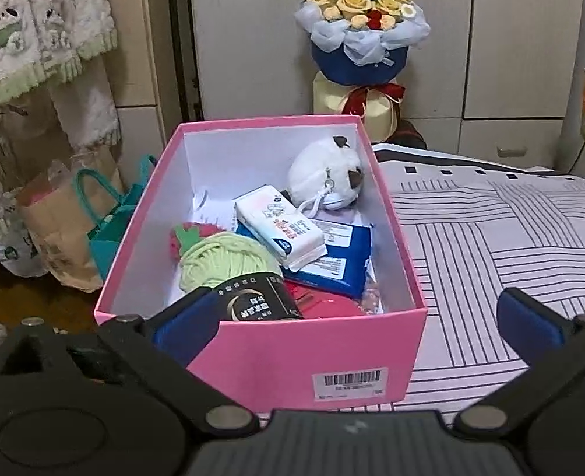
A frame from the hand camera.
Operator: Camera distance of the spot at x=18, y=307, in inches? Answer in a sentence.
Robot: The estimated depth of the spot at x=18, y=307 from the camera is 50.9 in.
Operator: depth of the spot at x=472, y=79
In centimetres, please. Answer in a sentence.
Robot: Looking through the camera, the spot at x=472, y=79 is about 103.8 cm away.
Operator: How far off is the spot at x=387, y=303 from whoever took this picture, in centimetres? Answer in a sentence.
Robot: The depth of the spot at x=387, y=303 is 35.0 cm.
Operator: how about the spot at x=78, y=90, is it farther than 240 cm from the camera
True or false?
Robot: false
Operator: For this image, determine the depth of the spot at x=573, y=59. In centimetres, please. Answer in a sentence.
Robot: Looking through the camera, the spot at x=573, y=59 is about 97.6 cm away.
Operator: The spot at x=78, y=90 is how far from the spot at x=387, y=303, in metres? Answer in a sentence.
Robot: From the spot at x=387, y=303 to the spot at x=78, y=90 it is 1.088 m.
